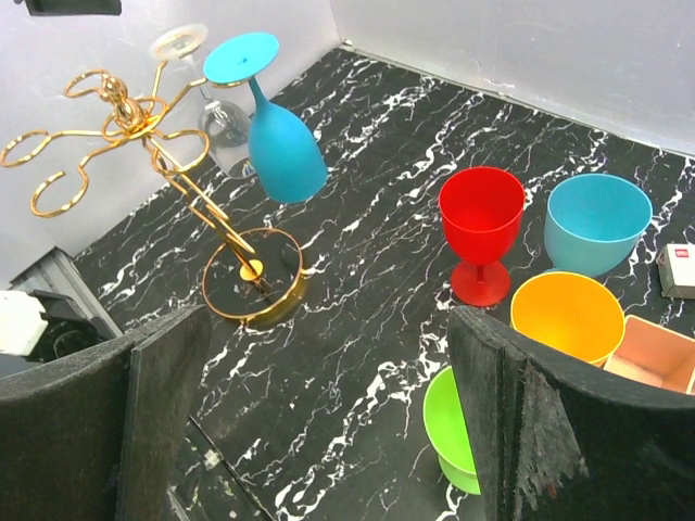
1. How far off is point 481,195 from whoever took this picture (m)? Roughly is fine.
0.46 meters.
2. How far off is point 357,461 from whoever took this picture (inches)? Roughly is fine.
18 inches.
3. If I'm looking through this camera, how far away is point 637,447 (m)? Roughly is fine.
0.06 meters.
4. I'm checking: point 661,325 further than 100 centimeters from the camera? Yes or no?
No.
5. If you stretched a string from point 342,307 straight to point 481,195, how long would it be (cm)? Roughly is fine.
23 centimeters.
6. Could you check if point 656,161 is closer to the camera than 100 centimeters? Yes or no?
Yes.
